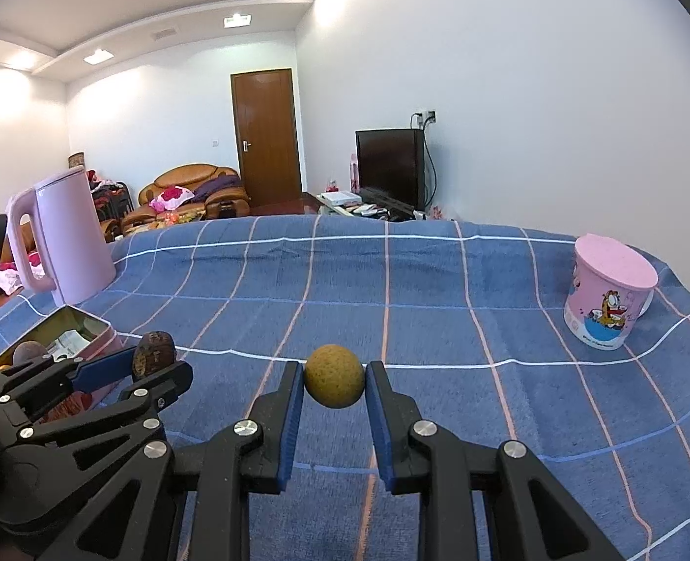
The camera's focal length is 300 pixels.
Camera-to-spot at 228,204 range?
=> 3067 millimeters, roughly.
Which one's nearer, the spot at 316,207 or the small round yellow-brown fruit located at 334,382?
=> The small round yellow-brown fruit located at 334,382 is nearer the lens.
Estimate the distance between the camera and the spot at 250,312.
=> Roughly 306 millimeters from the viewpoint.
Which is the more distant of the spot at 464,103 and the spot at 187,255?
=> The spot at 464,103 is deeper.
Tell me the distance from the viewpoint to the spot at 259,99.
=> I'd say 3591 millimeters.
